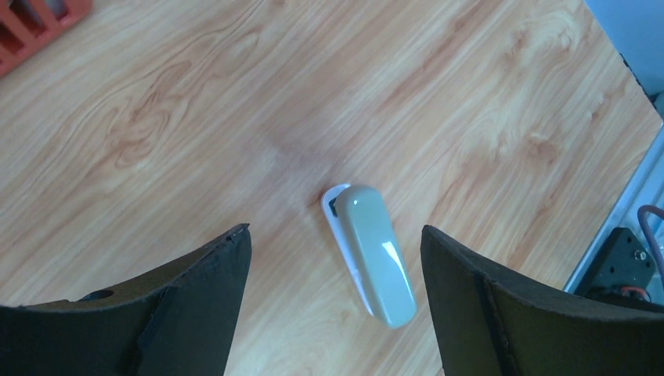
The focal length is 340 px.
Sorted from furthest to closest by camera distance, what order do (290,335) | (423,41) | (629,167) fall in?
(629,167), (423,41), (290,335)

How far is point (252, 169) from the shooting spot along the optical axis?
24.0 cm

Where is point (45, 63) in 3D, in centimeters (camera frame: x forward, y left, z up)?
(20.1, 17.6, 7.6)

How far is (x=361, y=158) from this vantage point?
0.267m

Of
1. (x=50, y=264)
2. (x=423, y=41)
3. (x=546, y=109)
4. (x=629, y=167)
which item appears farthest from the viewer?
(x=629, y=167)

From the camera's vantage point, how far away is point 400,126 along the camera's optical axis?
27.9 cm

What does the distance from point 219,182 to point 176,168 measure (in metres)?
0.029

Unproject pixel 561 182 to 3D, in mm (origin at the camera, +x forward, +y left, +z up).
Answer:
(337, -225, 9)

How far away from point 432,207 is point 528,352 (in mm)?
227

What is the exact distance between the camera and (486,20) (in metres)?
0.310

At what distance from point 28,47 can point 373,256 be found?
22.9cm

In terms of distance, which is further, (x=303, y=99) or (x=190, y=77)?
(x=303, y=99)

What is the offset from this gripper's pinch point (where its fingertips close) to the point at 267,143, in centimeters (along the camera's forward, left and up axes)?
(9.4, 4.9, 5.1)

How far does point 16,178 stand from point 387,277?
232mm

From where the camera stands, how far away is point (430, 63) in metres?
0.289

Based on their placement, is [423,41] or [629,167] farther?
[629,167]

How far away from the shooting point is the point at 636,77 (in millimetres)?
415

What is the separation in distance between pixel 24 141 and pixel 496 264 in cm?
25.6

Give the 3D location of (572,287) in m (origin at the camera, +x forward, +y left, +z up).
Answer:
(0.338, -0.237, -0.098)

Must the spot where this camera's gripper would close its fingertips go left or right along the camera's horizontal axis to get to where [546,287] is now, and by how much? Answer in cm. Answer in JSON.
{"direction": "right", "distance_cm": 5.4}

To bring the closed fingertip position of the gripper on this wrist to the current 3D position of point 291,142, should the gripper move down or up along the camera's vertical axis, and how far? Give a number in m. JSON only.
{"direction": "up", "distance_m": 0.053}

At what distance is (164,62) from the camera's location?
222 millimetres

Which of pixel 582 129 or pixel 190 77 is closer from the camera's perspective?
pixel 190 77

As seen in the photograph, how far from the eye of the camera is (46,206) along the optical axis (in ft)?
0.656

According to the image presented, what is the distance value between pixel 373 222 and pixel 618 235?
0.304m

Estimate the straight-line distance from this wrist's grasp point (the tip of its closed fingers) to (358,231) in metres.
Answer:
0.066

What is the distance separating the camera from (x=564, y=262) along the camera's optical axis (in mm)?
337
